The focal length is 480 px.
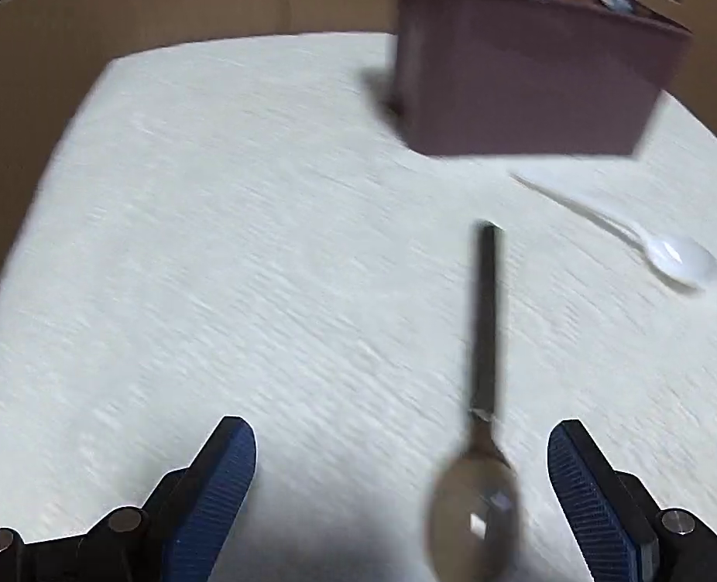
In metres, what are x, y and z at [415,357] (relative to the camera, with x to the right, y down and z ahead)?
(0.022, 0.026, 0.182)

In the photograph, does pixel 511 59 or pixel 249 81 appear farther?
pixel 249 81

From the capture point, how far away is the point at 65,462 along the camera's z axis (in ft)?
0.469

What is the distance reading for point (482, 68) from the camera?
227 mm

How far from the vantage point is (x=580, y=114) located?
260mm

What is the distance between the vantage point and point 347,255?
21.5 centimetres

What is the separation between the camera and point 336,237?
0.222 metres

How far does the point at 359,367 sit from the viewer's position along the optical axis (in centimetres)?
17.8

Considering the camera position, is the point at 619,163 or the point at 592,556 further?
the point at 619,163

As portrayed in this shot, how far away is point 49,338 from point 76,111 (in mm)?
358

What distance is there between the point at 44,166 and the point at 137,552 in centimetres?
54.4

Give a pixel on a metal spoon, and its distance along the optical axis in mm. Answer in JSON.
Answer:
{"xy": [478, 460], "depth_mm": 155}

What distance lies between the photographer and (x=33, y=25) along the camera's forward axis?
13.07 inches

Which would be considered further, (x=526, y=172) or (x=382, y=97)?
(x=382, y=97)

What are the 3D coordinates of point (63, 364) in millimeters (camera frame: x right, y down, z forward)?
(-123, 30, 169)

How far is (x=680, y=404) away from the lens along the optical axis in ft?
0.554

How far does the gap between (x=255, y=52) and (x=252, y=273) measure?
0.256 meters

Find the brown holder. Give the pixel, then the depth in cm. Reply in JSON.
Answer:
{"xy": [533, 80], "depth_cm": 23.6}

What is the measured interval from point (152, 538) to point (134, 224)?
0.188 metres
